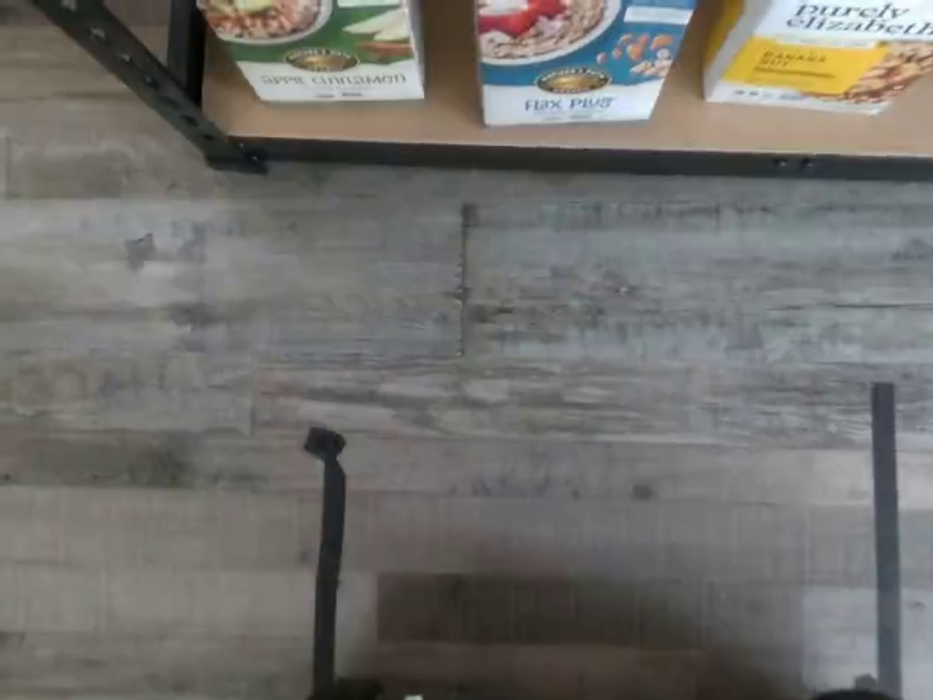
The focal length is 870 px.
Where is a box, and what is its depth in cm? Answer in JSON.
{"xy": [299, 50], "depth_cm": 58.5}
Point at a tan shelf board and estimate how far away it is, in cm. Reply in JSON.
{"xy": [685, 123], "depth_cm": 67.8}
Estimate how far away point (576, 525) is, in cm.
74.1
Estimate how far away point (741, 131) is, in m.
0.676
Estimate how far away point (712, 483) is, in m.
0.738
